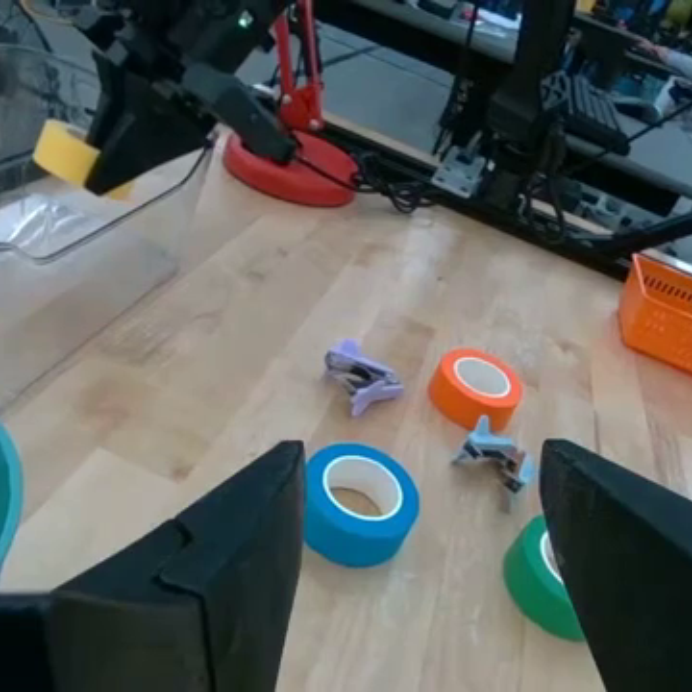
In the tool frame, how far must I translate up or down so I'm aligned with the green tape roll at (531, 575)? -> 6.3 in down
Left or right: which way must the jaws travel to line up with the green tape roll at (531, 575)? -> right
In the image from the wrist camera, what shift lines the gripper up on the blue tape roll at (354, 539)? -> 0.6 in to the left; 5.1 in down
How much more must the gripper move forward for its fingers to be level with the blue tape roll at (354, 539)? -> about 6.0 in
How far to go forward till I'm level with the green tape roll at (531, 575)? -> about 6.3 in
